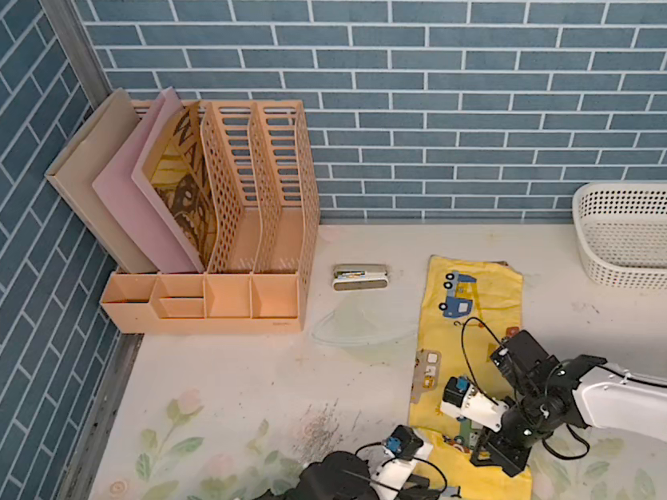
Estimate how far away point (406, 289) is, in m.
1.121
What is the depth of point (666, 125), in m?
1.090
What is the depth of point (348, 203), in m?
1.241
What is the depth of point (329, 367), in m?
1.017
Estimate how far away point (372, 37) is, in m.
0.955
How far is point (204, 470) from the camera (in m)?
0.902
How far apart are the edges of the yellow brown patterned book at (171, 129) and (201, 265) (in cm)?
23.6
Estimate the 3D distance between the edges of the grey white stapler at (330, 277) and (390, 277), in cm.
11.3
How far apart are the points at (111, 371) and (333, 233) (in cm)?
48.3
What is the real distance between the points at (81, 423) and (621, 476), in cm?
87.9
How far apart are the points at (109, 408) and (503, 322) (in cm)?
68.8
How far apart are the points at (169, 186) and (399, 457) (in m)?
0.600
